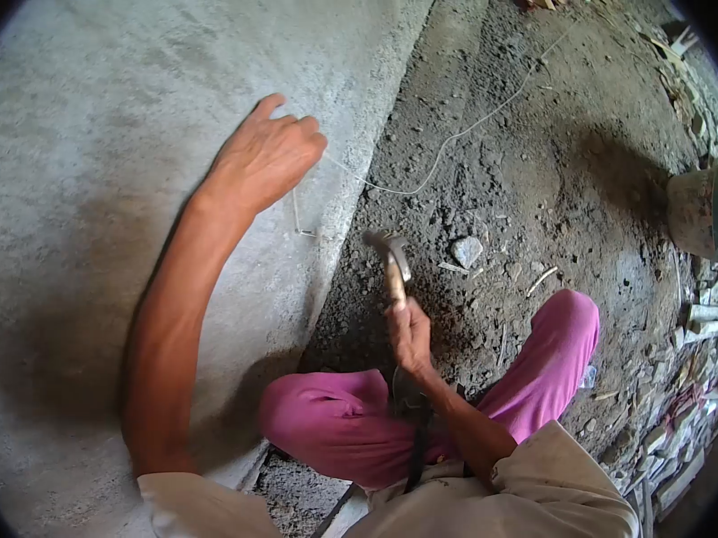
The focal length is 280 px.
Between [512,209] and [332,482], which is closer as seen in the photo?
[512,209]

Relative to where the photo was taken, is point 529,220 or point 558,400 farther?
point 529,220

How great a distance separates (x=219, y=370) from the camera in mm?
331

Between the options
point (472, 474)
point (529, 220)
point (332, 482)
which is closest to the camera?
point (472, 474)

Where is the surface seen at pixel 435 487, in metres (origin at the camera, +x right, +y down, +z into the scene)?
(0.114, 0.313, 0.292)

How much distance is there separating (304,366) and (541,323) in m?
0.62

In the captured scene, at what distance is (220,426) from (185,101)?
0.45 metres

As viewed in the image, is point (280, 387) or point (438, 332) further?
point (438, 332)

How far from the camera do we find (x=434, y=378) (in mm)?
391

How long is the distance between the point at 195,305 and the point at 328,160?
31.7 cm

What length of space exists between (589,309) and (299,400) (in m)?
0.47

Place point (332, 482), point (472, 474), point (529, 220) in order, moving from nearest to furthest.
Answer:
point (472, 474) → point (529, 220) → point (332, 482)

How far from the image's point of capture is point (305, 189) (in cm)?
39.1

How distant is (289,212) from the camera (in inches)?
14.58

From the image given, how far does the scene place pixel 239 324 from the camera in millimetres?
352

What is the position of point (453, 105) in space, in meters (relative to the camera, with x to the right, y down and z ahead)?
(0.259, -0.444, 0.622)

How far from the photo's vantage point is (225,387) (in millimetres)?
356

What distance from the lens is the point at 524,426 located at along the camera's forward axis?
1.131ft

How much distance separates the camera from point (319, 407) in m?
0.34

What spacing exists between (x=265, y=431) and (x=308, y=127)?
38.6cm

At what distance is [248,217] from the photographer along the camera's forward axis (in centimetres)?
20.7

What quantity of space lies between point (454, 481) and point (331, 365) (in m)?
0.47

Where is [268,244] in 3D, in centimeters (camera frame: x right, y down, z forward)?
(-12.0, -3.3, 35.2)
